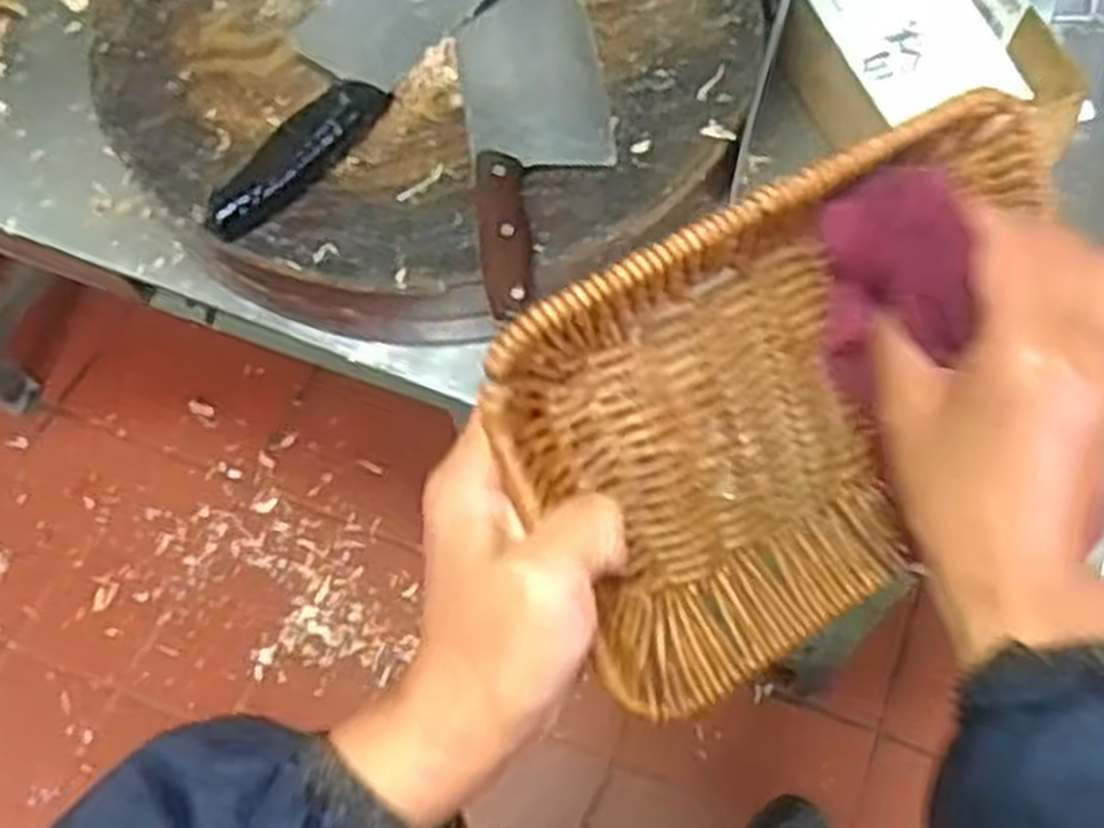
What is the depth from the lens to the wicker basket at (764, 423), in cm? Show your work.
Edge pixels: (492, 443), (1056, 159)
True span across the view ~ 20.9 cm
Span in the image = sqrt((1056 - 492)**2 + (443 - 159)**2) = 631 px
Focal length ~ 1080 px
Depth = focal length * true span / span in the image = 1080 * 20.9 / 631 = 35.8 cm
